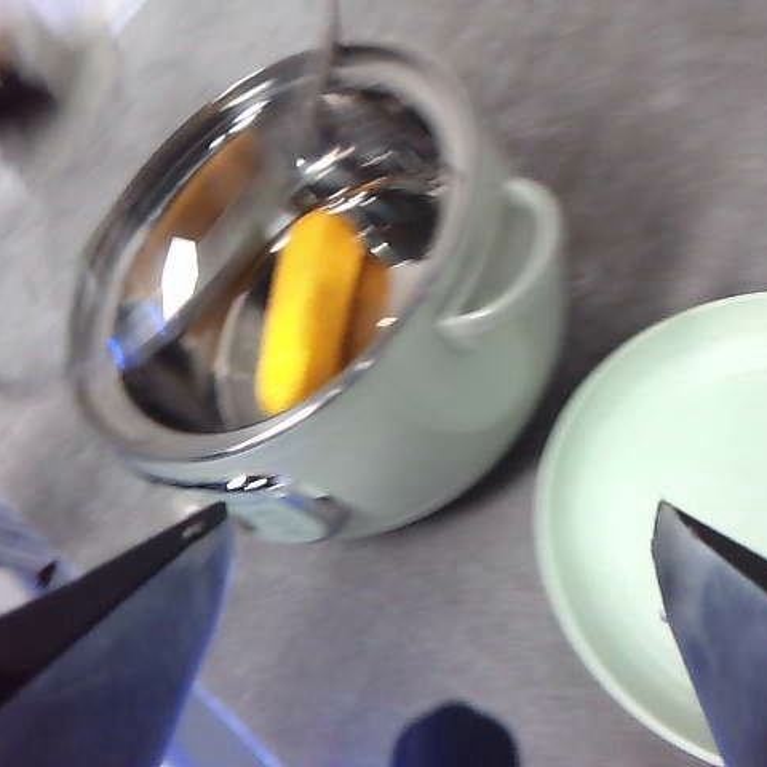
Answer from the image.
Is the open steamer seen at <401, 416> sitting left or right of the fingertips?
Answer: left
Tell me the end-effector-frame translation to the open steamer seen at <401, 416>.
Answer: 1.7cm left, then 5.1cm down, then 16.1cm forward
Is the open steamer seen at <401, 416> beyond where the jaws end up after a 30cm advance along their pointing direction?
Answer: no
